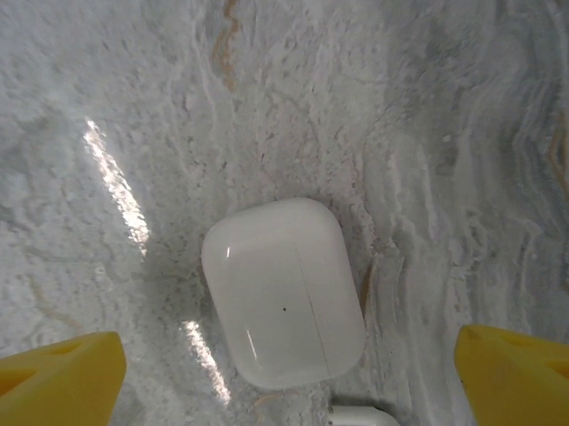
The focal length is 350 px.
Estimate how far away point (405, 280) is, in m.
0.12
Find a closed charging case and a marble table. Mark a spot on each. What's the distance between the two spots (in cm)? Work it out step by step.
Closed charging case: at (283, 293), depth ≈ 10.6 cm
Marble table: at (134, 88), depth ≈ 11.1 cm
Difference across the image ≈ 8.0 cm
Depth difference = 11.1 − 10.6 = 0.5 cm
Straight-line distance = √(difference across the image² + depth difference²) = √(8.0² + 0.5²) = 8.0 cm
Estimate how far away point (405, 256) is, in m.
0.12
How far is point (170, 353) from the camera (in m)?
0.12
